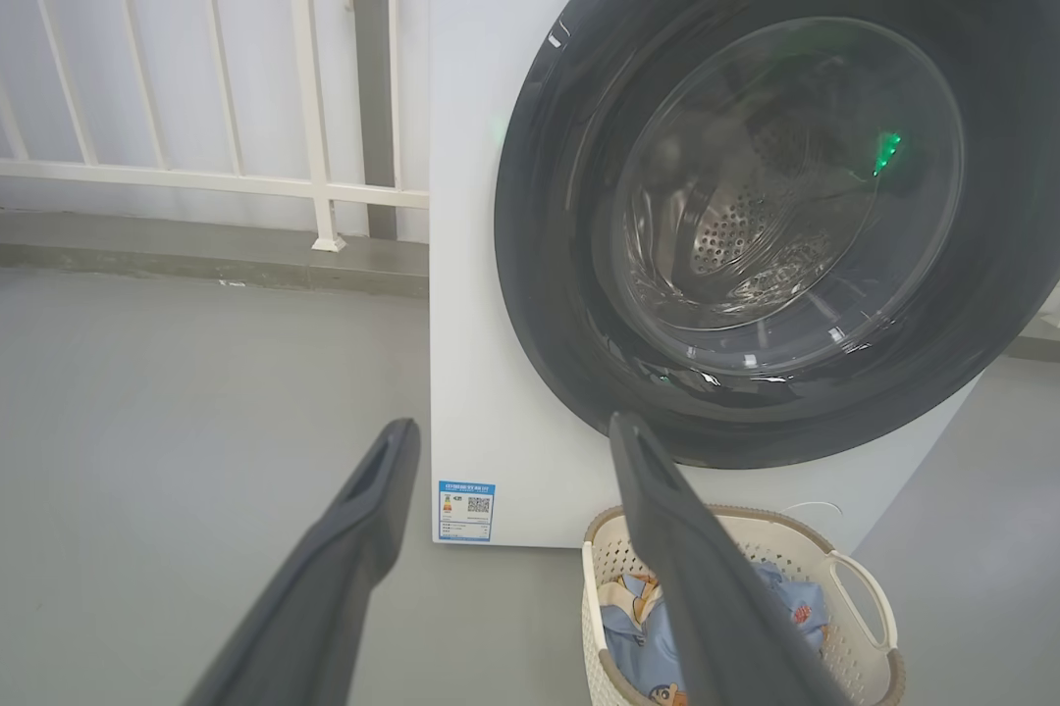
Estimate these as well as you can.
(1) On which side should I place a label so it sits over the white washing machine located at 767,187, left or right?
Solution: right
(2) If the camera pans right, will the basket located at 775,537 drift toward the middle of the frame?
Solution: yes
